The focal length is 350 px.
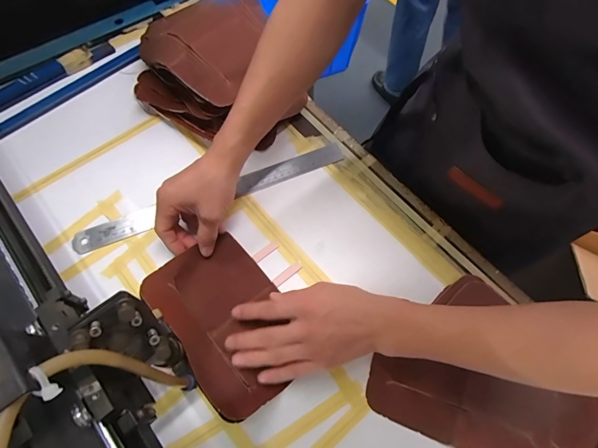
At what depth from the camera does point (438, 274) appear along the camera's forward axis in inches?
17.43

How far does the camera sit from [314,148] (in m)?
0.512

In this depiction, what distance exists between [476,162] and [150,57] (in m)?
0.448

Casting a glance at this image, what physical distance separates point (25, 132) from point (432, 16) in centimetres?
121.9

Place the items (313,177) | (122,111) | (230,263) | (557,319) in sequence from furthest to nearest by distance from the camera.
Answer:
1. (122,111)
2. (313,177)
3. (230,263)
4. (557,319)

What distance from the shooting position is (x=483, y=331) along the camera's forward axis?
31.3cm

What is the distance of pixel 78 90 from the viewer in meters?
0.525

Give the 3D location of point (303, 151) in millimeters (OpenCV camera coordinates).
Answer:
(6, -106, 510)

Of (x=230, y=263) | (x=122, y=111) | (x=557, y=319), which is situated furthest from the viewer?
(x=122, y=111)

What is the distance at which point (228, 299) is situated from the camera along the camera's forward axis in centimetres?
41.8

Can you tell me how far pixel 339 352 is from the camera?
0.354m

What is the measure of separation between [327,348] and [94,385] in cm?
20.8

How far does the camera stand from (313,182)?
0.493 metres

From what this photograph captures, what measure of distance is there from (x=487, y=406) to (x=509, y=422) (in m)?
0.025

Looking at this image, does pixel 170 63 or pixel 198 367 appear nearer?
pixel 198 367

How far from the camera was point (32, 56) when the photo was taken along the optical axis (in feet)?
1.824

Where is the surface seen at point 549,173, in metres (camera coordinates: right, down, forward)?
(0.263, -0.053, 0.364)

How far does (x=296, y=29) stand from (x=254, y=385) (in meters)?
0.380

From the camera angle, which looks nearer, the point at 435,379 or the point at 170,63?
the point at 435,379

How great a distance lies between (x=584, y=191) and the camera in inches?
14.49

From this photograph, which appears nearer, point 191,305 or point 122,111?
point 191,305

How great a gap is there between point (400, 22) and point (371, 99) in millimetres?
441

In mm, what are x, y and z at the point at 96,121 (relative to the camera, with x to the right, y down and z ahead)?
(-324, -164, 554)
